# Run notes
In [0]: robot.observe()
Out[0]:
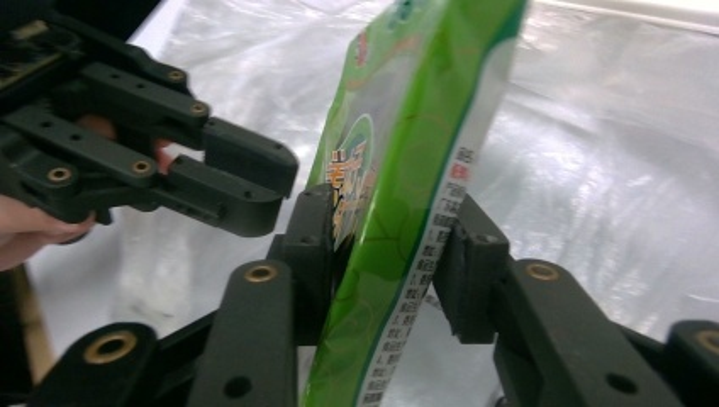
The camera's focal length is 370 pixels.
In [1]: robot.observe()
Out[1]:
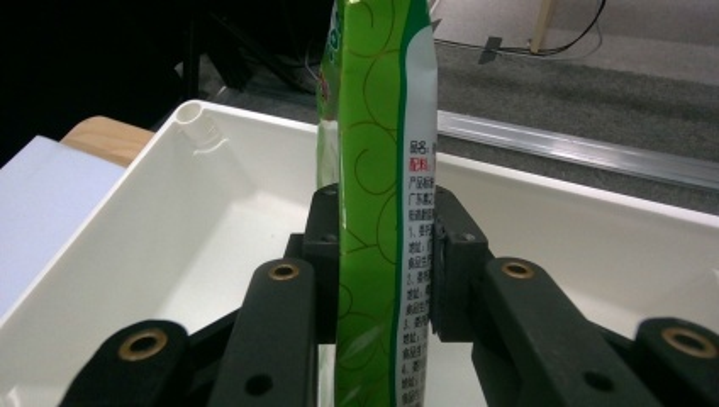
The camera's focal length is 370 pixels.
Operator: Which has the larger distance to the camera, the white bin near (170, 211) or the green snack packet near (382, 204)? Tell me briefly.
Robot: That would be the white bin.
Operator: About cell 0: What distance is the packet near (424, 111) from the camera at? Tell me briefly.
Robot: I'd say 2.5 inches.
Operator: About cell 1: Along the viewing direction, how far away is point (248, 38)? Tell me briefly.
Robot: Approximately 49.4 inches.
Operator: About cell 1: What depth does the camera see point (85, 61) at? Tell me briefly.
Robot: Estimated at 41.3 inches.
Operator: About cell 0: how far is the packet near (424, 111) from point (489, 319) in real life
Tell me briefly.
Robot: Estimated: 1.7 inches.
